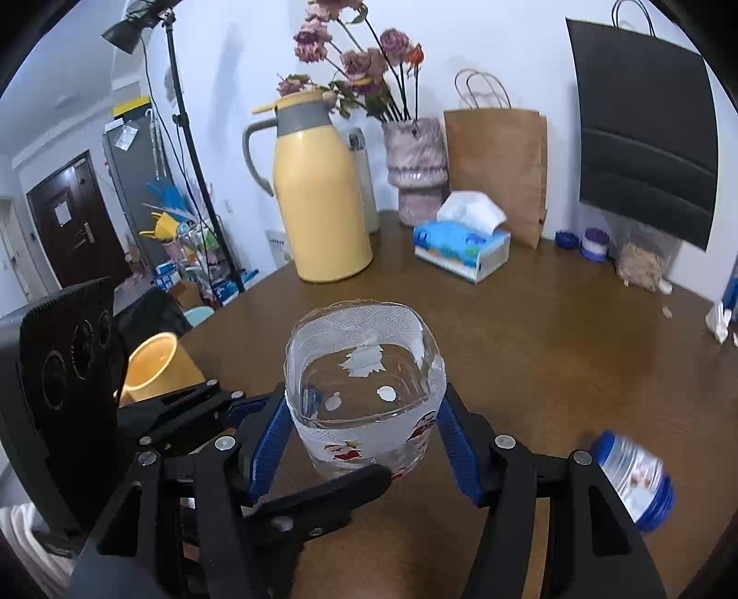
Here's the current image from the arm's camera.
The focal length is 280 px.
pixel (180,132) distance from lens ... 54.2 in
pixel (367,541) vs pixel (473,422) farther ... pixel (367,541)
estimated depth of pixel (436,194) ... 21.6 in
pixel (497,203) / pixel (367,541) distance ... 21.8 in
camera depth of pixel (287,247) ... 47.8 in
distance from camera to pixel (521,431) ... 8.4 in
